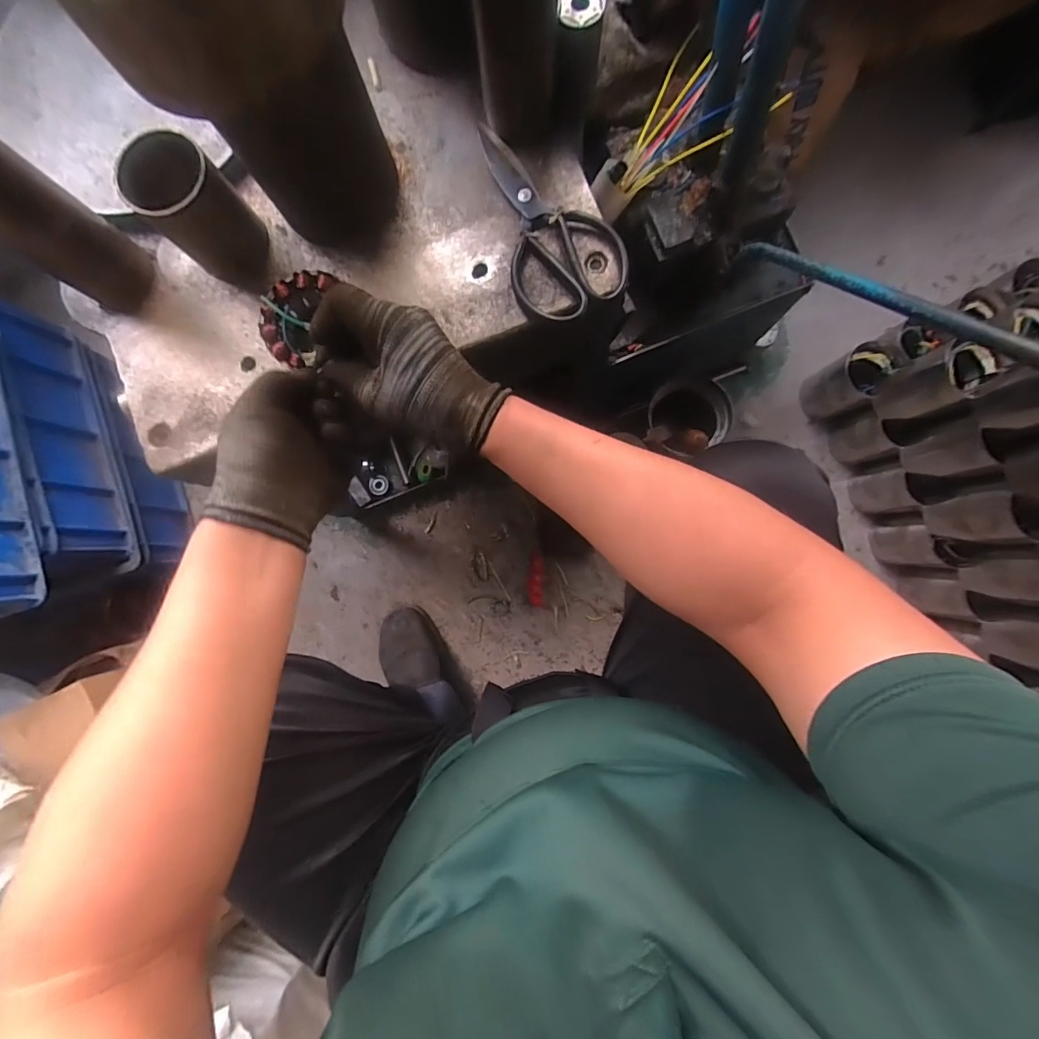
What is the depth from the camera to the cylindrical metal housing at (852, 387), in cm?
79.6
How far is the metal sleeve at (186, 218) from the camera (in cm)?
39.1
